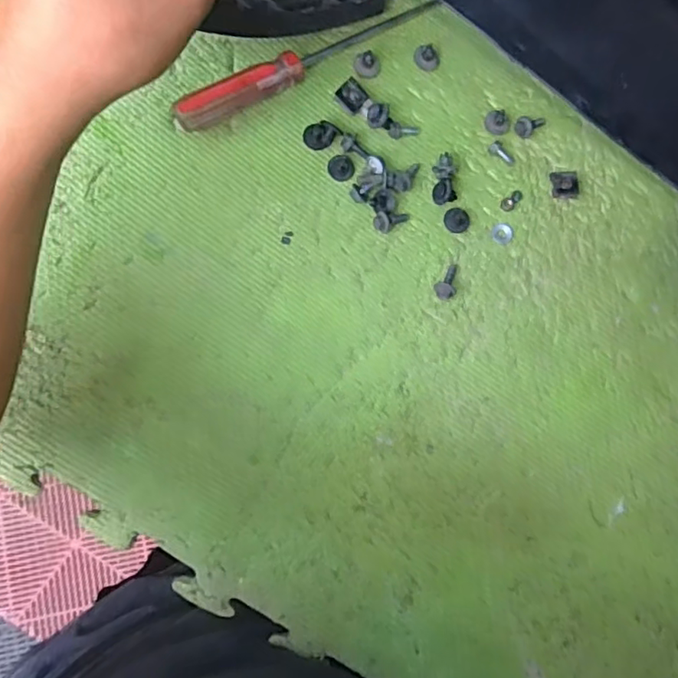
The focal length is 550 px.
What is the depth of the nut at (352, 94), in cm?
41.1
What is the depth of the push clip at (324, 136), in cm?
40.4
